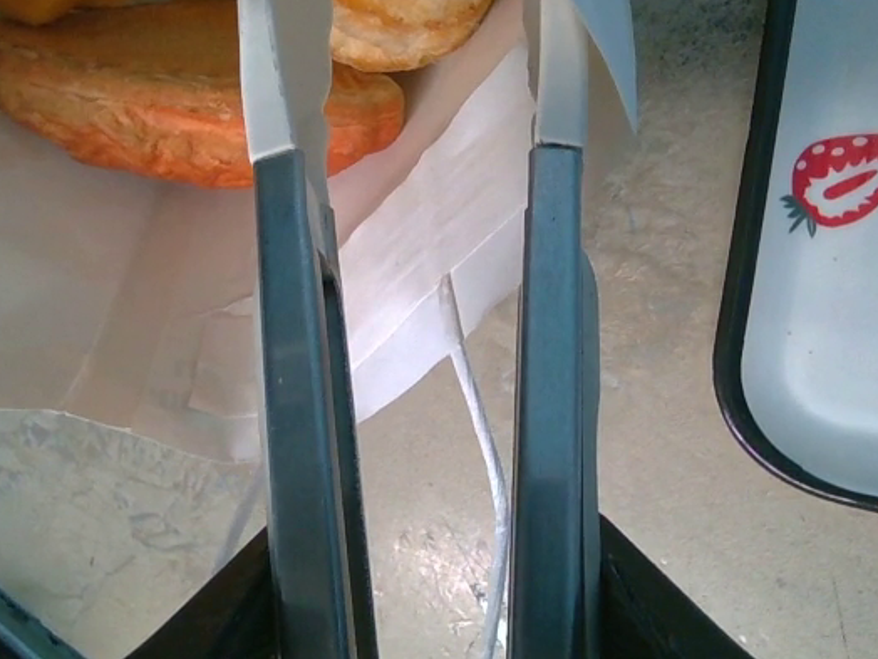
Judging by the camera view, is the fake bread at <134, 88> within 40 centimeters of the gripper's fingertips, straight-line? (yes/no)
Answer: Yes
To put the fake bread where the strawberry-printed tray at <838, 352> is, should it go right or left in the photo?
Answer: Right
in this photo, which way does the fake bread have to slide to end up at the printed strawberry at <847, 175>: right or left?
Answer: Right
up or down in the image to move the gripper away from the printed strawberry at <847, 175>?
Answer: Down
